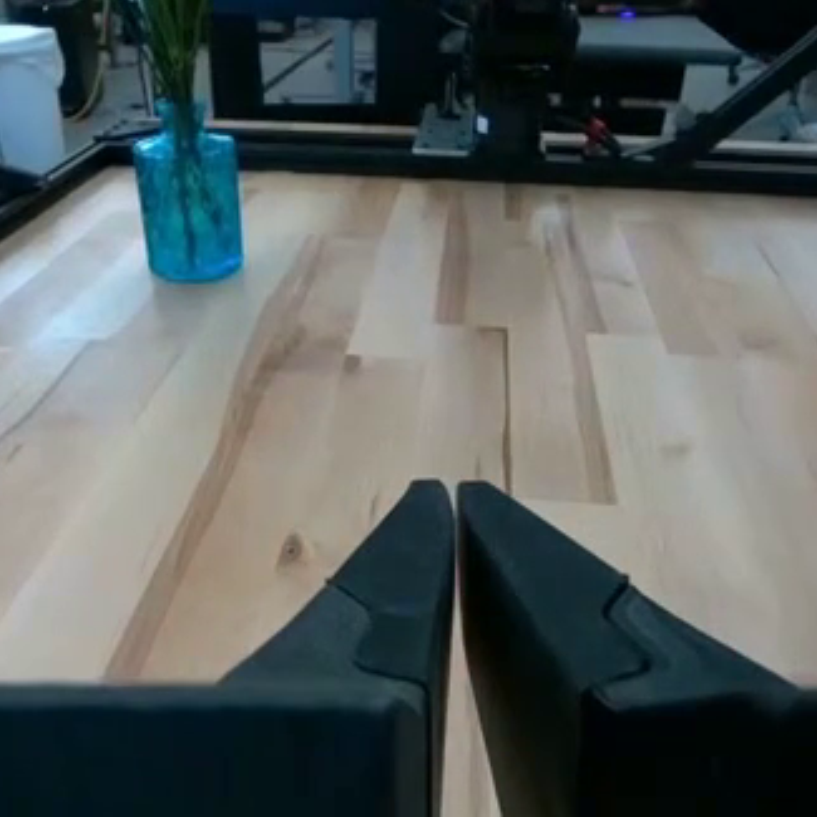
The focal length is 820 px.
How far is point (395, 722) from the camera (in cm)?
3.5
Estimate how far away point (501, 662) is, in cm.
8.1
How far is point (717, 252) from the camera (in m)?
0.575
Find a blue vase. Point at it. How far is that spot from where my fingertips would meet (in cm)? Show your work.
Where the fingertips would meet: at (457, 514), depth ≈ 11.0 cm
Blue vase: at (187, 174), depth ≈ 50.0 cm
Forward = object depth - fingertip depth = 50.0 - 11.0 = 39.0 cm
Right of the fingertips ≈ -12.9 cm
Down from the fingertips ≈ -14.0 cm
Total distance = √(forward² + right² + down²) = √(39.0² + (-12.9)² + (-14.0)²) = 43.4 cm
